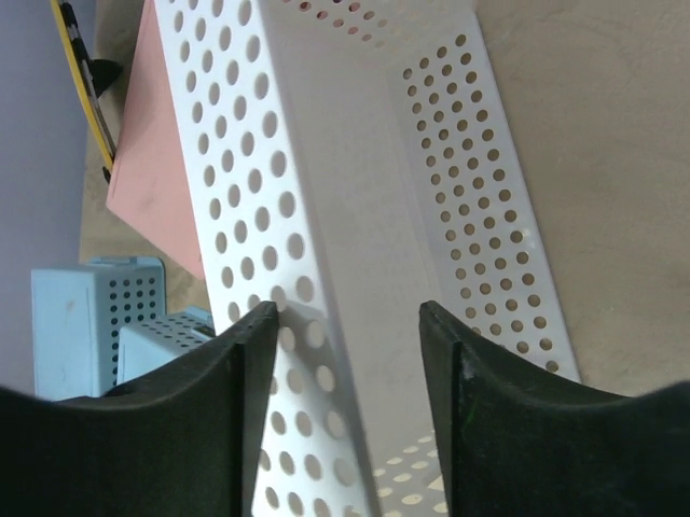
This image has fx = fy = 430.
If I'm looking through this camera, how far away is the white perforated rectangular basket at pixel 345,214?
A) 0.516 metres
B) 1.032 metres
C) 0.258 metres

C

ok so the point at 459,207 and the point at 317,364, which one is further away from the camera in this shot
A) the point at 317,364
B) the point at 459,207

B

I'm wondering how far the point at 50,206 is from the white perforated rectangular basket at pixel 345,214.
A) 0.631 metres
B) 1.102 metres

A

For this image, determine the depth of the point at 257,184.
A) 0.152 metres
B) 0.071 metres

A

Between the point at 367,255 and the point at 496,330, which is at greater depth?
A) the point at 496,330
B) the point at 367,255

A

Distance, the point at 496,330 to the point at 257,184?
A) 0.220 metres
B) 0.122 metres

A

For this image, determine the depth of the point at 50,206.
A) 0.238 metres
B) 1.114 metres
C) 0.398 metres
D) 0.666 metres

D

